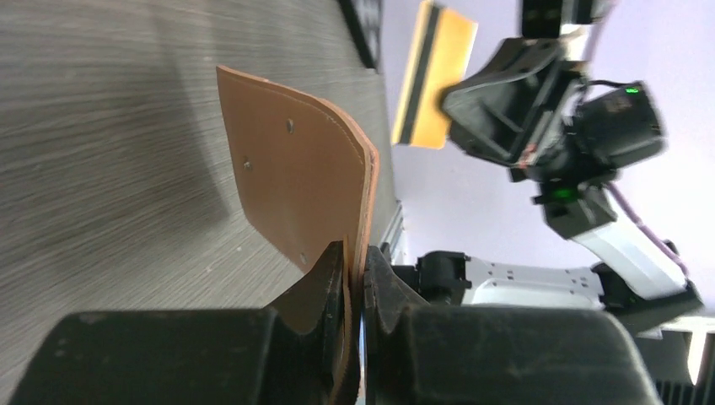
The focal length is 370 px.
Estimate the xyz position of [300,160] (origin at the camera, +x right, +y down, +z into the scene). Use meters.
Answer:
(-0.026, -0.019, 0.164)

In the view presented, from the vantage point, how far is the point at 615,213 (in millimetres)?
385

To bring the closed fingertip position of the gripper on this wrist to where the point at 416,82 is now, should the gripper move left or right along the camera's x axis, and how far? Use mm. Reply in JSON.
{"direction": "right", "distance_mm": 41}

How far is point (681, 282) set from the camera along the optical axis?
0.451 meters

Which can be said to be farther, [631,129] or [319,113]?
[631,129]

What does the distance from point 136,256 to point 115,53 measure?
0.099m

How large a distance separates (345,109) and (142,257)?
1.231 ft

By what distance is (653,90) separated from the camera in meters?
0.684

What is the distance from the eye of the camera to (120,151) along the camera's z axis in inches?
6.84

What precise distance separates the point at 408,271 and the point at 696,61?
2.127 feet

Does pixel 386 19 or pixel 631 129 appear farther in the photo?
pixel 386 19

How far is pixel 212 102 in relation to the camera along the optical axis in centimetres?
23.9

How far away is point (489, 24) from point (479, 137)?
0.567m

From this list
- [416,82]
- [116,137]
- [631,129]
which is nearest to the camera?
[116,137]

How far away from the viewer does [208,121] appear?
0.771 feet

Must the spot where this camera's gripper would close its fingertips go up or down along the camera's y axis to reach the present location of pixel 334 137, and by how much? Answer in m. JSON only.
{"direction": "up", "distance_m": 0.043}

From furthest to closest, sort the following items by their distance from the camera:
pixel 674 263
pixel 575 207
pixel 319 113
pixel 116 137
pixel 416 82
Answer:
pixel 674 263, pixel 575 207, pixel 416 82, pixel 116 137, pixel 319 113

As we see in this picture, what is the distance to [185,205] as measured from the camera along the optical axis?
0.215 m

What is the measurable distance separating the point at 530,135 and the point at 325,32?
28.6 centimetres

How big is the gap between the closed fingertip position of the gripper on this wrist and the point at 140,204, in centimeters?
11.4

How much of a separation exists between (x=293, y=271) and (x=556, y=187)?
0.909 feet

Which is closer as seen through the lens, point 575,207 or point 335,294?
point 335,294

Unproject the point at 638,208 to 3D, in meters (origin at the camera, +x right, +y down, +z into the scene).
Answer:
(0.594, 0.011, 0.761)

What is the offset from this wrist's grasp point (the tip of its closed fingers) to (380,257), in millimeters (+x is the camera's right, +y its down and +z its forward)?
(11, -1, -30)

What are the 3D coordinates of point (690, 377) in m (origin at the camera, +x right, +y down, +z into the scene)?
(0.823, 0.430, 0.894)

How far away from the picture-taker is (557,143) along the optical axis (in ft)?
1.059

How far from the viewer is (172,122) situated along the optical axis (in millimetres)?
206
